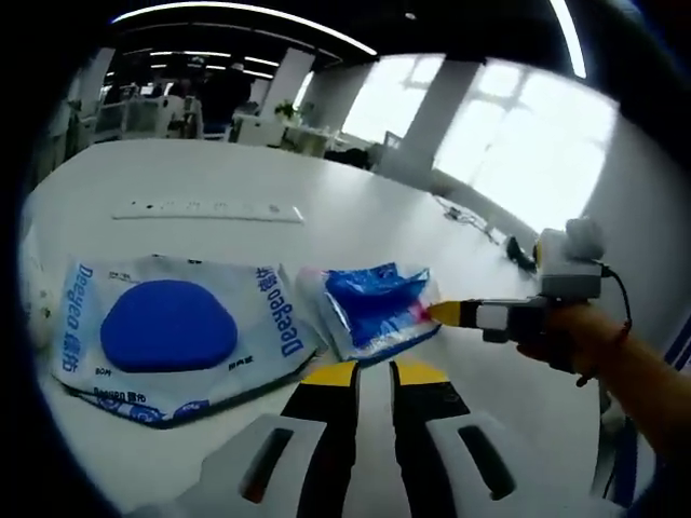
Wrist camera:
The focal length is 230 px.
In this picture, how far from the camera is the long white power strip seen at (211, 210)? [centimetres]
In camera coordinates, the long white power strip seen at (211, 210) has a depth of 24.8 cm.
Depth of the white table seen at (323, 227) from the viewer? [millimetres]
The estimated depth of the white table seen at (323, 227) from the camera is 336 mm.
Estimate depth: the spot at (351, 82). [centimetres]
The spot at (351, 82) lies at roughly 360.0 cm from the camera.
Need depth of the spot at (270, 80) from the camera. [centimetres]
Seen from the camera, the spot at (270, 80) lies at a depth of 366.6 cm.
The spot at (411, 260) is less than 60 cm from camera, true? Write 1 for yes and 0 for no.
1
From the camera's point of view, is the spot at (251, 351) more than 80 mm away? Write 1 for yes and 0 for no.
1
